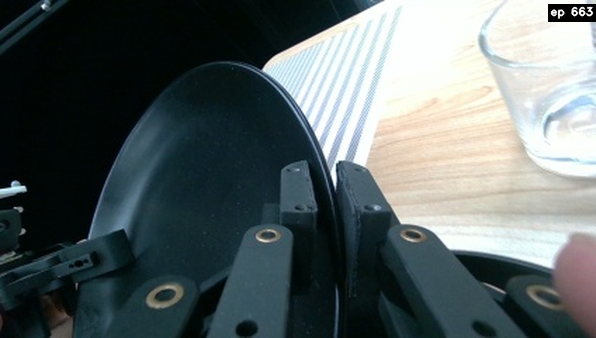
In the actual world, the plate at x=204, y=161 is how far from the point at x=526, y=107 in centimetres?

17.3

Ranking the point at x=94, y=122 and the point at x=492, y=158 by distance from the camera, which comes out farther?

point at x=94, y=122

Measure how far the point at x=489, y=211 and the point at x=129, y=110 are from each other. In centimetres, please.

116.5

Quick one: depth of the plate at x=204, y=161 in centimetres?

18.5

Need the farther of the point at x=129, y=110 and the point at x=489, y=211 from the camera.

point at x=129, y=110

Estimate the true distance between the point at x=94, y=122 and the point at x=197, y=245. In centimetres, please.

105.4

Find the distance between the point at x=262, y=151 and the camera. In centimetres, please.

15.1

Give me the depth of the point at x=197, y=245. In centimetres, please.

16.7

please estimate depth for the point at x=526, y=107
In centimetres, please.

14.5

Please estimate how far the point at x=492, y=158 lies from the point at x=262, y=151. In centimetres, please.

15.5

